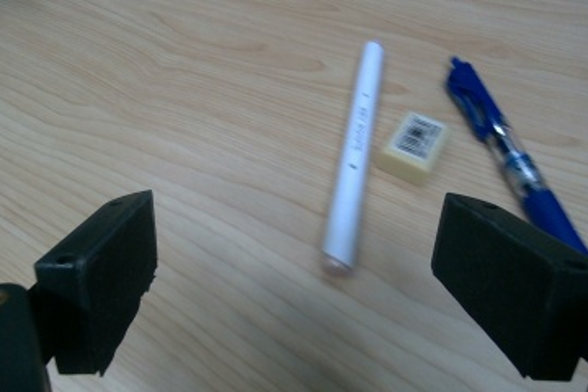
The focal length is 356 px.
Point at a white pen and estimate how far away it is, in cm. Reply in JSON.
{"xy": [353, 191], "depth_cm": 15.0}
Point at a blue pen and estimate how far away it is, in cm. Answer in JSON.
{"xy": [510, 162], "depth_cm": 15.8}
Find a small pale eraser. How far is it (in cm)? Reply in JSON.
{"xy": [412, 146], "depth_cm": 15.9}
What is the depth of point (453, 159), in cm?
17.0
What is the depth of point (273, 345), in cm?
12.9
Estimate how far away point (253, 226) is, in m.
0.156
